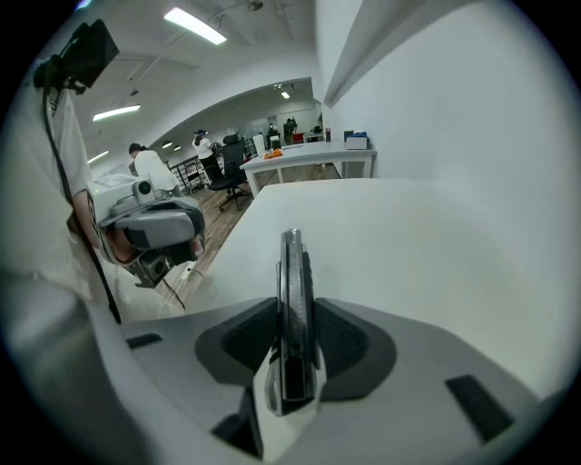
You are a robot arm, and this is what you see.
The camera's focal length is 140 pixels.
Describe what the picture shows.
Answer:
A fisheye view from a gripper shows a slim, dark and metallic object between its jaws above a white table, with another gripper device on the left and people, desks and an office chair in the room behind.
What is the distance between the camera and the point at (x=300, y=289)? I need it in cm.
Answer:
10.8 cm.
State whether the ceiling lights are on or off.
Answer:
The ceiling lights are on.
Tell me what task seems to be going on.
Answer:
A gripper seems to be holding a slim, dark and metallic object over a white table.
